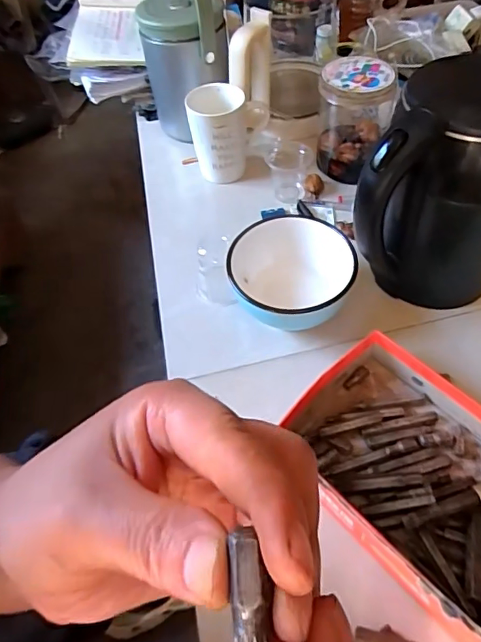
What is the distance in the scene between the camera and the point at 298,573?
0.390 ft

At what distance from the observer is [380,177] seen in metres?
0.408

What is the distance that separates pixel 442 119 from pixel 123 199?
1.030 m

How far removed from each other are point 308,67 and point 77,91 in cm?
110.1

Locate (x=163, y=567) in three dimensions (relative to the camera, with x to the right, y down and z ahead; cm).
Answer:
(-2.0, 6.3, 14.5)

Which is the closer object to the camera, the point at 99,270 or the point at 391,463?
the point at 391,463

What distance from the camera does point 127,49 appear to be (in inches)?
31.27

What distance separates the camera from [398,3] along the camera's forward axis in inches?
35.11

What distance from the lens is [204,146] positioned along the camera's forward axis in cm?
66.8

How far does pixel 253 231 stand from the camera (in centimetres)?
56.1

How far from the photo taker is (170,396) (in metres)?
0.179

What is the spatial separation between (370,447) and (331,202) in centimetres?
33.8

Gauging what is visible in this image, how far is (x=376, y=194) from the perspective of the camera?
1.408 ft

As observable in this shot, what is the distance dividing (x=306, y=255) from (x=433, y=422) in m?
0.217

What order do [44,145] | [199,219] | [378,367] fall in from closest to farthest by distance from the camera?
1. [378,367]
2. [199,219]
3. [44,145]

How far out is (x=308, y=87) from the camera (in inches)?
29.96

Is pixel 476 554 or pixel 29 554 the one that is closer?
pixel 29 554

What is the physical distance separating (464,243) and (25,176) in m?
1.207

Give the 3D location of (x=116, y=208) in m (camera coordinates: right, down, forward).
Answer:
(-0.327, -0.303, 1.285)

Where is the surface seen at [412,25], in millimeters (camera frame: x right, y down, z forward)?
(317, -543, 826)

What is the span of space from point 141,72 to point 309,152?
378 mm

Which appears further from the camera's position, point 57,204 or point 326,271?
point 57,204

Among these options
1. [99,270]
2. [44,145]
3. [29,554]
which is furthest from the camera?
[44,145]
